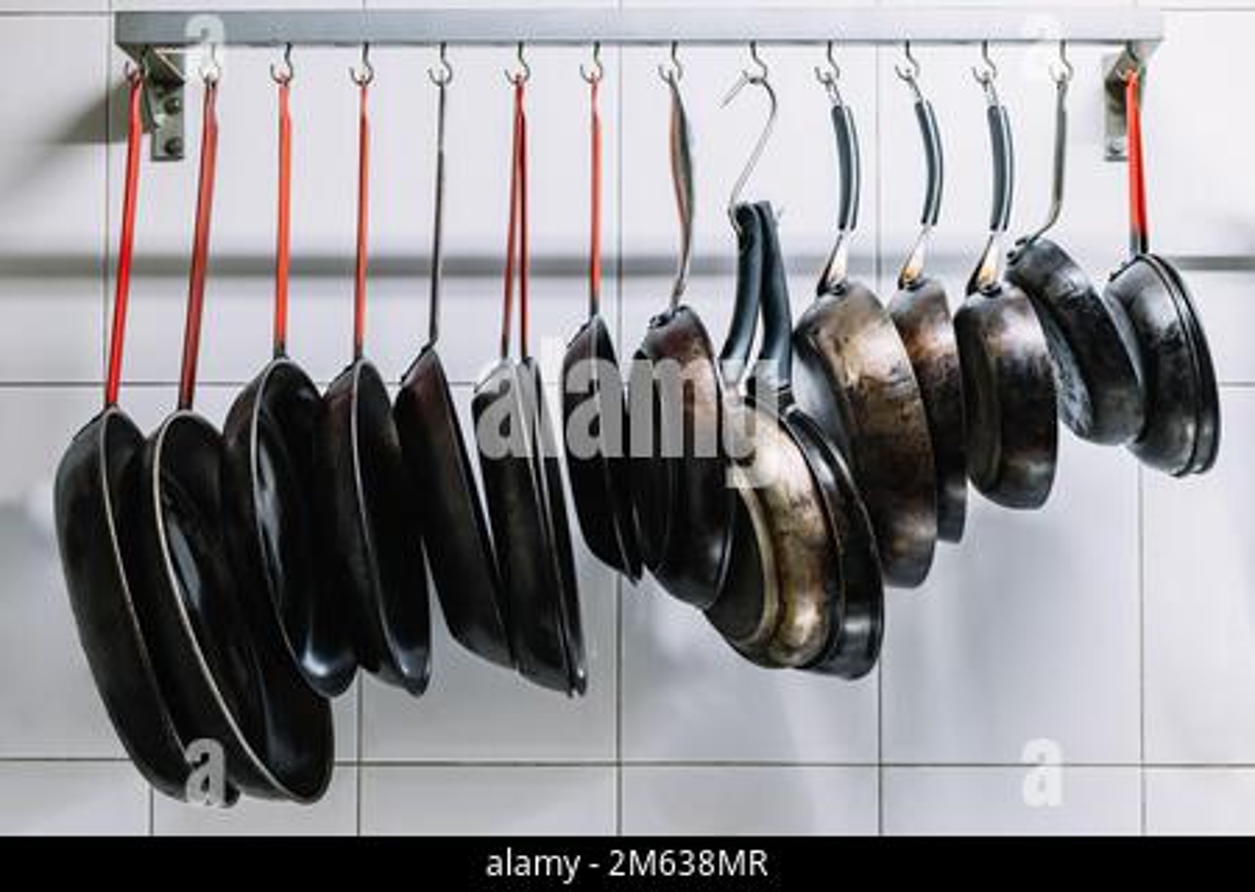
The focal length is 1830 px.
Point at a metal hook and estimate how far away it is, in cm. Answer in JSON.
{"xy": [765, 132], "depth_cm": 147.1}
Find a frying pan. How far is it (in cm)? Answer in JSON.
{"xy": [107, 550], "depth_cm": 132.1}
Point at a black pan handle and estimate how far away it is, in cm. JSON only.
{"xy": [773, 308], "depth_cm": 141.9}
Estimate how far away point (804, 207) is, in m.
1.581
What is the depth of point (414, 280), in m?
1.575
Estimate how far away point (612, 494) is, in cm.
140.9
